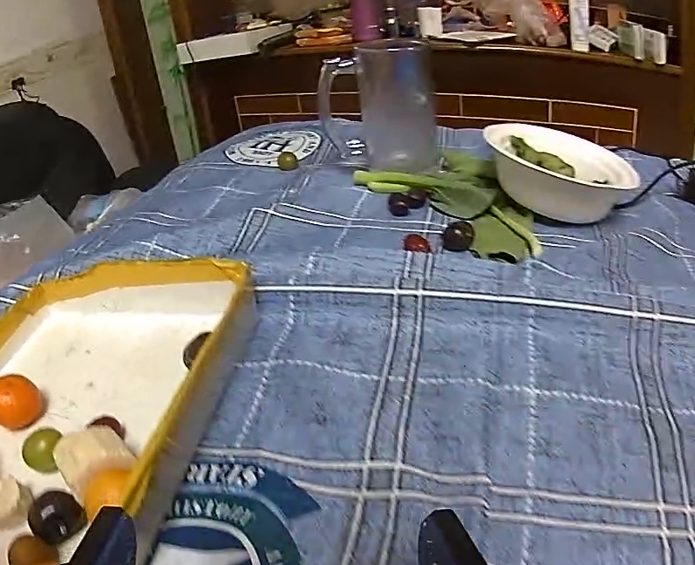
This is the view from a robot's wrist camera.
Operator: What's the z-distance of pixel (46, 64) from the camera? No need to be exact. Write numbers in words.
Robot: One thousand three hundred seventy-four millimetres.
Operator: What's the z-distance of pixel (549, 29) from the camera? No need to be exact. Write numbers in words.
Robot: One thousand five millimetres.
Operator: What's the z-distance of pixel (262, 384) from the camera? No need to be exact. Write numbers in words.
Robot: Three hundred two millimetres.
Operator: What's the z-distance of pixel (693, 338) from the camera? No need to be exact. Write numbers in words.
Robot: Two hundred ninety-two millimetres.
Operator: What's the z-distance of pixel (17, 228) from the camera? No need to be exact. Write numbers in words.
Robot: Seven hundred eighteen millimetres.
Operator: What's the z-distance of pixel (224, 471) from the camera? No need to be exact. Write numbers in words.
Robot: Two hundred forty-five millimetres.
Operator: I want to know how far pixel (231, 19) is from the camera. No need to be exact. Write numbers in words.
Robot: One thousand three hundred seventy-one millimetres.
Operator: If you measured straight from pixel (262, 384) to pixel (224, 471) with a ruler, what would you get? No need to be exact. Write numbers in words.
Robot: Sixty-seven millimetres.
